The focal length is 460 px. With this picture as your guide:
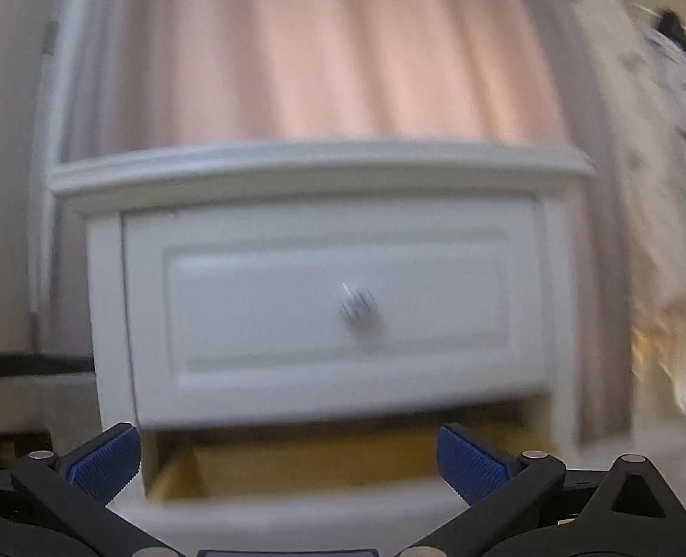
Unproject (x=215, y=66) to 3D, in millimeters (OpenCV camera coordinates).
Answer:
(-265, -474, 900)

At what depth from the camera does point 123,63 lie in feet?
2.736

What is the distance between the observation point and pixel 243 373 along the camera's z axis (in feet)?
1.235

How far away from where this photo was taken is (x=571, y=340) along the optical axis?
0.429 metres

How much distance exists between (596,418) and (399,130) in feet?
2.645

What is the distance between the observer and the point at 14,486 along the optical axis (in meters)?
0.069

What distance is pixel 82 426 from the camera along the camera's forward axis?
1.564 feet

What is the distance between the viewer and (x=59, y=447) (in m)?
0.464

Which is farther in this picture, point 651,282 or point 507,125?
point 507,125

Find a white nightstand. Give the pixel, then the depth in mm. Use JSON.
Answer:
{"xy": [318, 173], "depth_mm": 381}

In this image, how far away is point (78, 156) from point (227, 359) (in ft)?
2.219

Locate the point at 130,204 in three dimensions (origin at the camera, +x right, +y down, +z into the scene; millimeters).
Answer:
(-182, -67, 361)

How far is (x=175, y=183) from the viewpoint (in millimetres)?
359

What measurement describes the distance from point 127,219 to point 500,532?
1.267 feet

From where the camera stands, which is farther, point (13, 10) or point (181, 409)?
point (13, 10)

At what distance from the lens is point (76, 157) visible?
2.577 feet

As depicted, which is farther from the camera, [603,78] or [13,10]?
[603,78]

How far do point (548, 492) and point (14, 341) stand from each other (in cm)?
93.0
